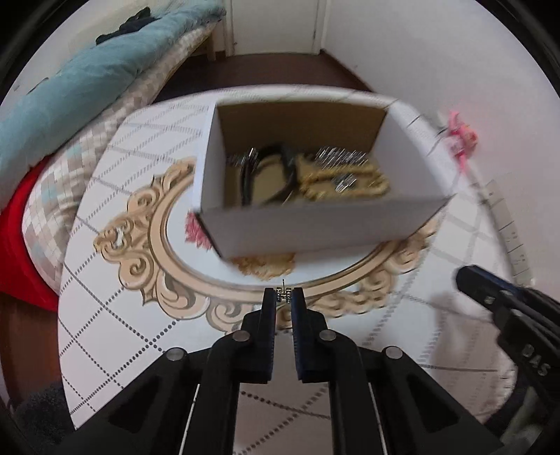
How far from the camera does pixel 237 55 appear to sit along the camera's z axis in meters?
1.456

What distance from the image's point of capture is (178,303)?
0.147 metres

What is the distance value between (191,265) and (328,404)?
0.493 feet

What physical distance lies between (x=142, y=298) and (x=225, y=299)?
7.3 cm

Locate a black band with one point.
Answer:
[280, 175]

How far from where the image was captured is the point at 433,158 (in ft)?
0.797

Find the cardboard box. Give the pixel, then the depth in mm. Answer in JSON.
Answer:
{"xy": [315, 224], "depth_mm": 131}

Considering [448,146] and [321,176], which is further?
[448,146]

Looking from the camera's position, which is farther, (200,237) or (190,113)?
(190,113)

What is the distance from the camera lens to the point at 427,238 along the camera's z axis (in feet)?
0.600

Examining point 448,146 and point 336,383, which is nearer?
point 336,383

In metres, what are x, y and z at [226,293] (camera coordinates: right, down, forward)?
(-0.041, 0.041, 0.154)

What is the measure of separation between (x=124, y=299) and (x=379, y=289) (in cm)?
21.6

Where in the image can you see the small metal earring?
(284, 293)

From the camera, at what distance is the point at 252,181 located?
0.197 metres

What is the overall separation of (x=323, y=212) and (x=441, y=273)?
15.1cm

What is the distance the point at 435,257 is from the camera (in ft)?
0.570

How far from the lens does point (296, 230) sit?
0.135 metres

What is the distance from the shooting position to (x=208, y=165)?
126mm

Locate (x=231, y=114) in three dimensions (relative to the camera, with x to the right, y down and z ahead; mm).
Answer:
(-44, -108, 163)
